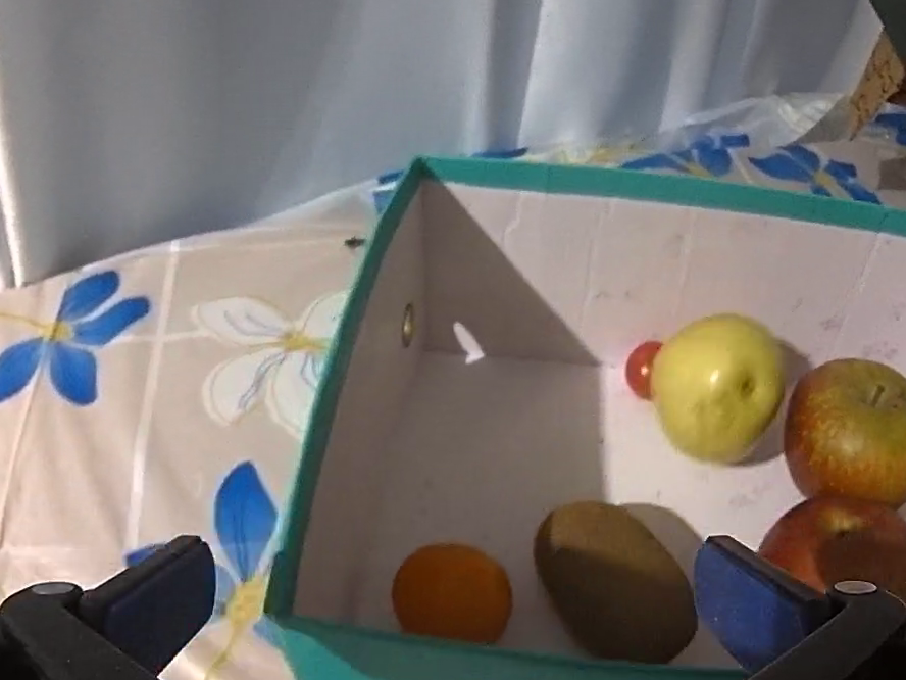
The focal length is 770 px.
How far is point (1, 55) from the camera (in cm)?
31.5
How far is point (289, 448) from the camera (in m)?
0.335
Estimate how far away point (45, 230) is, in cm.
40.3
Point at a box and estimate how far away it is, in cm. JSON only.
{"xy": [474, 404], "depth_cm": 35.3}
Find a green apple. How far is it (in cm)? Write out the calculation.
Position in the image: (717, 377)
Endpoints: (717, 316), (717, 462)
Size in pixels = 462 − 316 = 146 px
Real size ≈ 6.1 cm
Distance = focal length × real size ÷ size in pixels = 770 × 6.1 ÷ 146 = 32.2 cm
